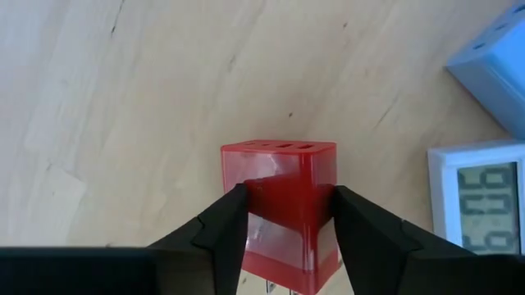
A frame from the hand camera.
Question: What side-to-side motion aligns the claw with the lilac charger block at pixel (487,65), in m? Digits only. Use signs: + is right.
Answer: +0.068

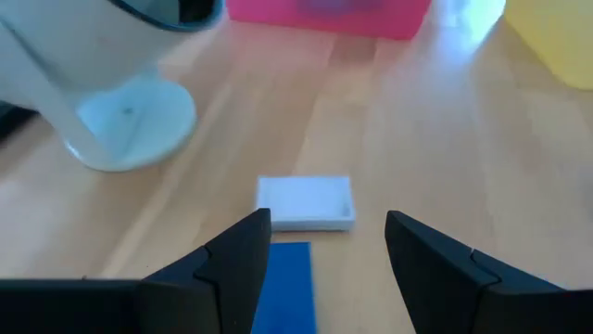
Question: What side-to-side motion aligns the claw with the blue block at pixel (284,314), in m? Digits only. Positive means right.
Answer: -0.017

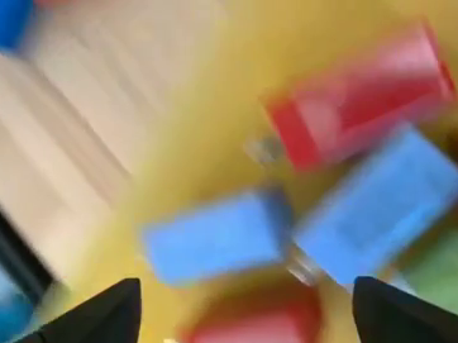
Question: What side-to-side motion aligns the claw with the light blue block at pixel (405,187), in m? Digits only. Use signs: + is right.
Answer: +0.053

